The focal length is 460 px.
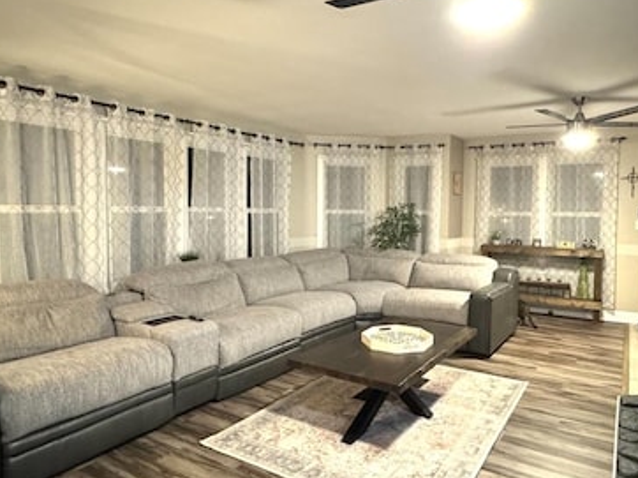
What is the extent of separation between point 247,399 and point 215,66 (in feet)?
7.84

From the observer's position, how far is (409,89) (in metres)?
3.78

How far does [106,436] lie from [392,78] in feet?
9.91

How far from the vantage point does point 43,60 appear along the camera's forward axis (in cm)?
322

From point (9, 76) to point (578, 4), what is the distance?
3662 mm

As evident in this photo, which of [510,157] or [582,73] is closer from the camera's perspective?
[582,73]

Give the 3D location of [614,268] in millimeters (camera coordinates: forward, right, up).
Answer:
(5568, 3721, -368)

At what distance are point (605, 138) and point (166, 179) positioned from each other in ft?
16.7

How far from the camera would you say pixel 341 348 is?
10.5 feet

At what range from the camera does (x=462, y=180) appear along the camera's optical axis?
6.46 m

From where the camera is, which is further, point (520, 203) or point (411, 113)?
point (520, 203)

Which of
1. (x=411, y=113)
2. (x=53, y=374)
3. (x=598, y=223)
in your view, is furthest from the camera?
(x=598, y=223)

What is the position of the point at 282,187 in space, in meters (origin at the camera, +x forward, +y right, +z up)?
(5.84, -0.42, 0.65)

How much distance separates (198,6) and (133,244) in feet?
8.39

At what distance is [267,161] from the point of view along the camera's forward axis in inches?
220

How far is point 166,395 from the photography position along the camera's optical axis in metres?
3.05

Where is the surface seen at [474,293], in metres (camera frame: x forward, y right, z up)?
(4.31, 1.50, -0.51)

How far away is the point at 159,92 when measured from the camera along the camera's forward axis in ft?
13.1

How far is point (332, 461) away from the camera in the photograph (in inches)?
102

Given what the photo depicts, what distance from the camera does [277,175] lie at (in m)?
5.76

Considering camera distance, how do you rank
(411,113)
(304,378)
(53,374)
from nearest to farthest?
(53,374) → (304,378) → (411,113)

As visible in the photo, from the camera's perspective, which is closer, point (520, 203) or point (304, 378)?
point (304, 378)

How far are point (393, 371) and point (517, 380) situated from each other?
61.5 inches
